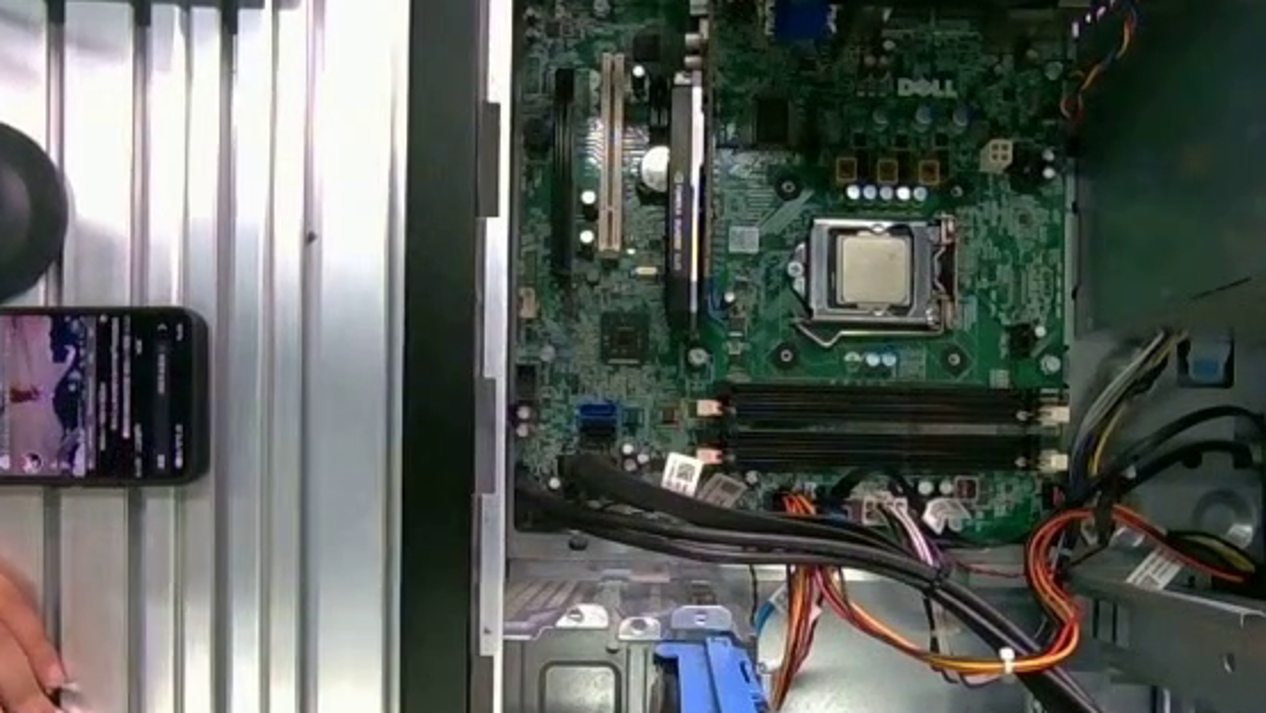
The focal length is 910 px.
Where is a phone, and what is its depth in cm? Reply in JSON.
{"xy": [51, 394], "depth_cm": 39.8}
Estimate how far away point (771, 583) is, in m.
0.354
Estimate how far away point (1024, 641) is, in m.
0.324
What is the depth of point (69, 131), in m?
0.410
